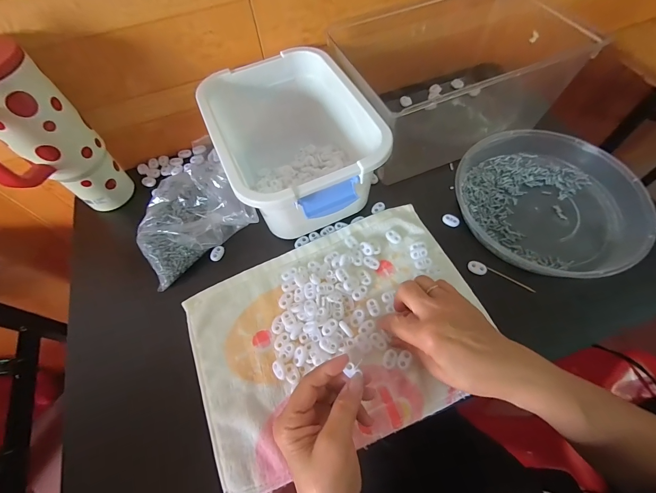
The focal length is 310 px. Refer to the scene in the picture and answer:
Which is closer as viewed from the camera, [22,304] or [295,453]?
[295,453]

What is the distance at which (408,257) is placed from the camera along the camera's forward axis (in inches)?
15.95

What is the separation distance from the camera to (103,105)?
43.9 centimetres

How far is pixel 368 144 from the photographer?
0.396 meters

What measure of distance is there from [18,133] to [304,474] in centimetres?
45.9

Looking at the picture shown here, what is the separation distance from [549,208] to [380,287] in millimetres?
271

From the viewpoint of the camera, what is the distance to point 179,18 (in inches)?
15.13

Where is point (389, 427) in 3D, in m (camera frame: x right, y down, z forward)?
(0.064, 0.186, 0.318)

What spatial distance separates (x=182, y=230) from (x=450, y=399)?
1.233ft

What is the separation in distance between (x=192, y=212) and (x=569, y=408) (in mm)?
461

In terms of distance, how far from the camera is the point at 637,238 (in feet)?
1.261

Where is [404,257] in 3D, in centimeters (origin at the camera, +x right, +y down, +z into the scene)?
(10.1, 1.5, 40.8)

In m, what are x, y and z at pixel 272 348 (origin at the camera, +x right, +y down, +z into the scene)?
(-0.065, 0.119, 0.361)

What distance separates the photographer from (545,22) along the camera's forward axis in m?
0.512

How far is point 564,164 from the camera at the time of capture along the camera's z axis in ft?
1.537

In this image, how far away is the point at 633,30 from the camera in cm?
64.2

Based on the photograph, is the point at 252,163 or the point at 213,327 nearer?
the point at 213,327

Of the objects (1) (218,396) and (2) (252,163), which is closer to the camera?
(1) (218,396)

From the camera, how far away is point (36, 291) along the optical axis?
0.841 m

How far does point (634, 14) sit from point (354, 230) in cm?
99.3

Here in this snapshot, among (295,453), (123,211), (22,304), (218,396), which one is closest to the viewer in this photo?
(295,453)

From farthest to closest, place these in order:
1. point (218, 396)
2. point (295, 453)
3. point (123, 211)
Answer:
1. point (123, 211)
2. point (218, 396)
3. point (295, 453)

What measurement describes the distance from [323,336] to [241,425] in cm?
12.4
